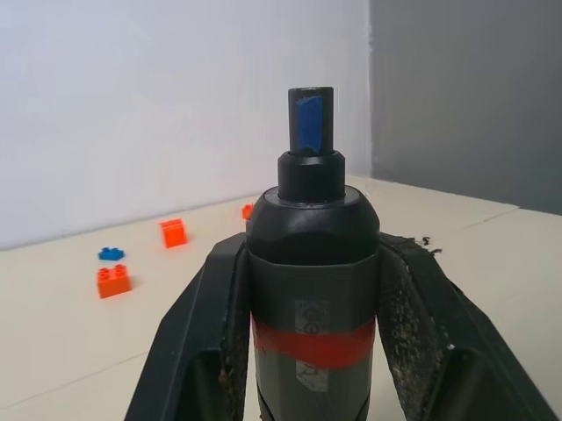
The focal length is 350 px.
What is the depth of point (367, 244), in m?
0.079
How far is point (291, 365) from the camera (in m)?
0.085
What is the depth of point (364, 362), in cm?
9.0
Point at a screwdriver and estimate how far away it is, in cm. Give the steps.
Location: (312, 288)
Edge pixels: (248, 254), (378, 254)
Apparent size = 378 - 248 = 130 px
Actual size ~ 3.1 cm
Depth = focal length * actual size / apparent size = 350 * 3.1 / 130 = 8.3 cm
